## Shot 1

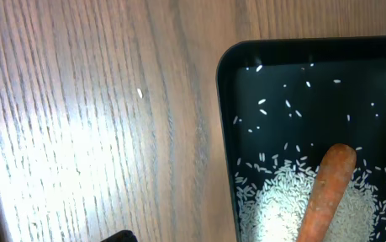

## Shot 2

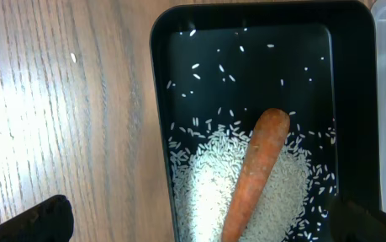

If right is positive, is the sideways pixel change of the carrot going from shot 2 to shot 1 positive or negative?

Positive

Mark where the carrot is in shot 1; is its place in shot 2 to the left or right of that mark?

Left

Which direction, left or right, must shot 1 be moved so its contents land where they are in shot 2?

Left

